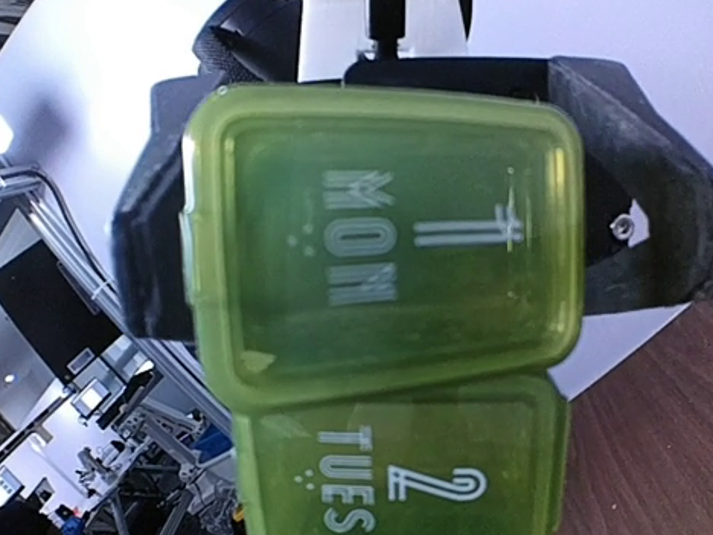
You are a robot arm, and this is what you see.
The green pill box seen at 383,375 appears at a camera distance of 6.0 cm.
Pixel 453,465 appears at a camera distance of 6.2 cm.
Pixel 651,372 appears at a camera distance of 53.2 cm.
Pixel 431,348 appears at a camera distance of 6.0 cm.
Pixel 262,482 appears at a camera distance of 6.4 cm.
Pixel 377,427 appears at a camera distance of 6.1 cm.
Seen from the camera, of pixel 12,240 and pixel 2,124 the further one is pixel 12,240.
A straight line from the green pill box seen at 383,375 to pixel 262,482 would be 2.3 cm long.
